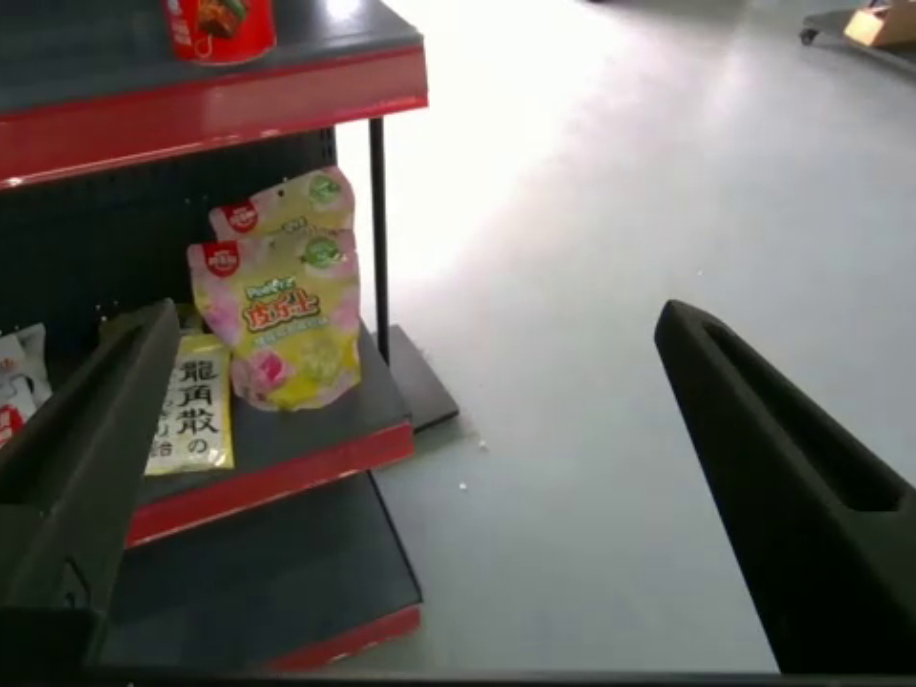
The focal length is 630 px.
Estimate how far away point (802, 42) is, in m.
2.73
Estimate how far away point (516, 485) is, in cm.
126.2
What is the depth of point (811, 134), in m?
2.21
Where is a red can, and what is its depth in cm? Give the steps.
Position in the image: (205, 31)
Edge pixels: (172, 32), (273, 32)
Span in the image = 273 - 172 = 101 px
Physical span ≈ 6.0 cm
Distance = focal length * physical span / span in the image = 630 * 6.0 / 101 = 37.4 cm
